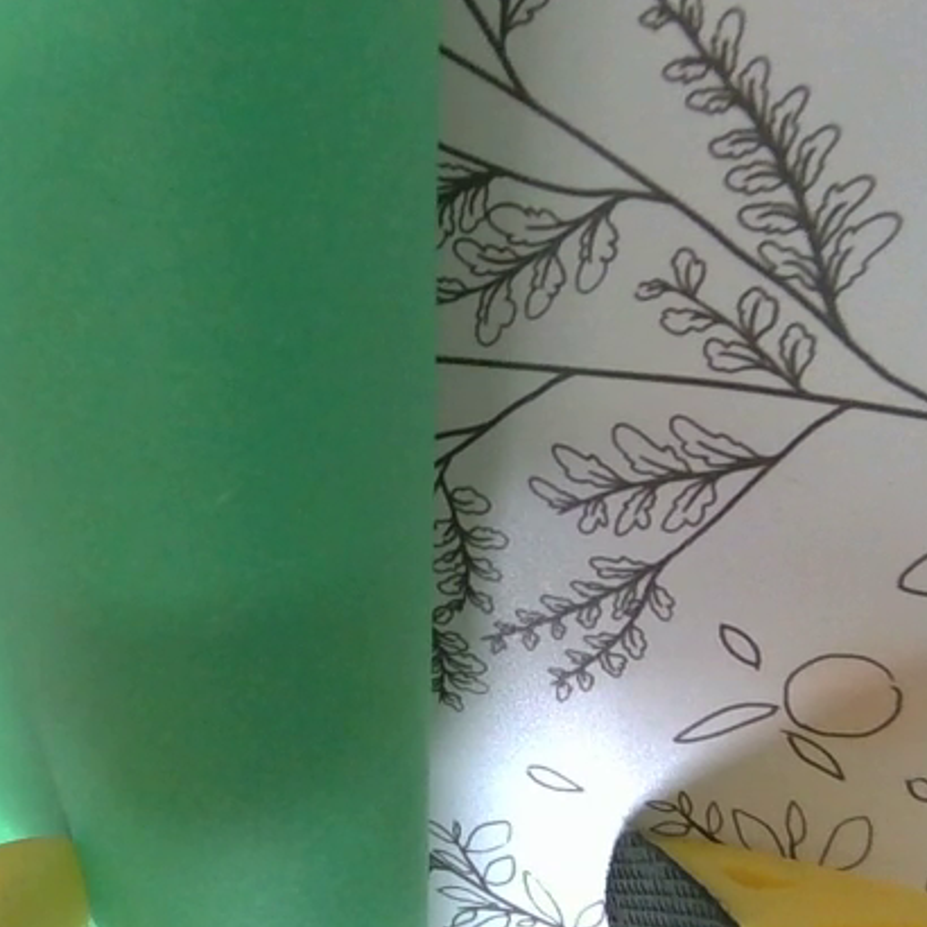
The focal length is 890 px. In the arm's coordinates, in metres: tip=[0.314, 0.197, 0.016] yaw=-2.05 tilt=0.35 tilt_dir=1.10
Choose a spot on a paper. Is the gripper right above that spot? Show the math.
Paper: at (754, 466)
Spot straight below the gripper: (361, 871)
Error right in the picture ≈ 0.031 m
Error up in the picture ≈ 0.047 m
Picture right, in the arm's axes = (cos(yaw), sin(yaw)) = (cos(-2.05), sin(-2.05)) = (-0.461, -0.887)
Picture up, in the arm's axes = (-sin(yaw), cos(yaw)) = (0.887, -0.461)
Move = error right · picture right + error up · picture up = 0.031 · (-0.461, -0.887) + 0.047 · (0.887, -0.461) = (0.027, -0.049) m
Goal = tip + move = (0.314, 0.197) + (0.027, -0.049) = (0.341, 0.148) m
Distance to move = √(0.027² + (-0.049)²) = 0.056 m
Lined up (within 0.02 m)? 0.056 ≥ 0.02, so no
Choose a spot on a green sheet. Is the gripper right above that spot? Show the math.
Green sheet: at (68, 263)
Spot straight below the gripper: (361, 871)
Error right in the picture ≈ -0.022 m
Error up in the picture ≈ 0.062 m
Picture right, in the arm's axes = (cos(yaw), sin(yaw)) = (cos(-2.05), sin(-2.05)) = (-0.461, -0.887)
Picture up, in the arm's axes = (-sin(yaw), cos(yaw)) = (0.887, -0.461)
Move = error right · picture right + error up · picture up = -0.022 · (-0.461, -0.887) + 0.062 · (0.887, -0.461) = (0.065, -0.009) m
Goal = tip + move = (0.314, 0.197) + (0.065, -0.009) = (0.379, 0.188) m
Distance to move = √(0.065² + (-0.009)²) = 0.066 m
Lined up (within 0.02 m)? 0.066 ≥ 0.02, so no
